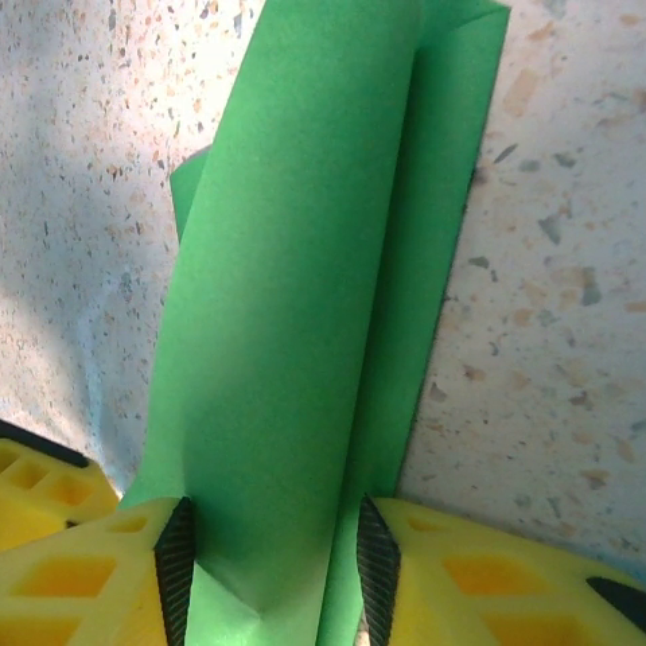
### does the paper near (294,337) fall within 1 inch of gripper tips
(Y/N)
N

